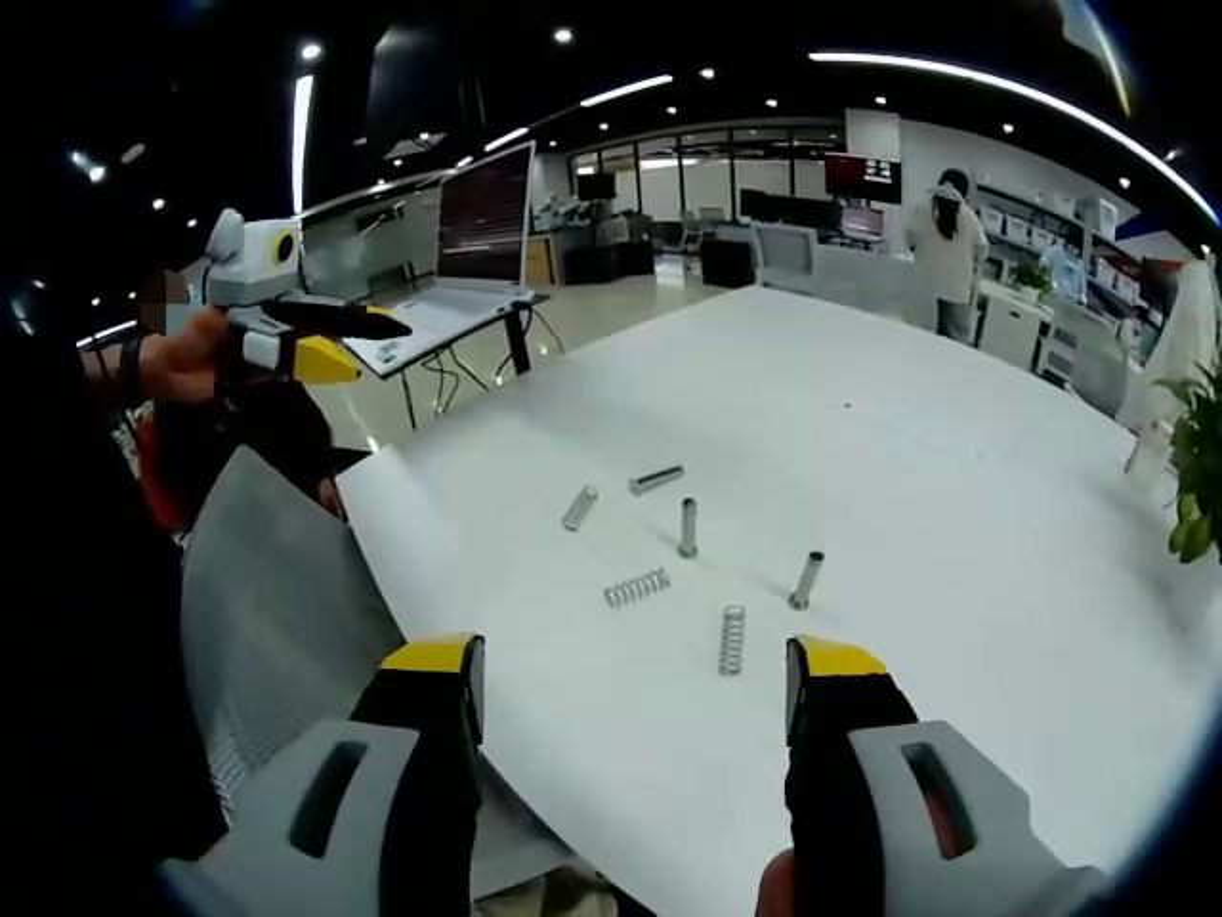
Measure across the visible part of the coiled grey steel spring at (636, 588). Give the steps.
Physical span ~ 5.3 cm
Endpoints: (606, 600), (666, 577)
Span in pixels = sqrt((666 - 606)**2 + (600 - 577)**2) = 64 px
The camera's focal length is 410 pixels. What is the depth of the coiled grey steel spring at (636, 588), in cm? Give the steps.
Distance from the camera = focal length * physical span / span in pixels = 410 * 5.3 / 64 = 34.0 cm
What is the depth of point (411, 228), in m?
4.630
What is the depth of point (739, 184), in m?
4.684
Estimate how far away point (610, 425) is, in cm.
52.1
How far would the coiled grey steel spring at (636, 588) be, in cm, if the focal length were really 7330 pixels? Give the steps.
Distance from the camera = focal length * physical span / span in pixels = 7330 * 5.3 / 64 = 607.0 cm
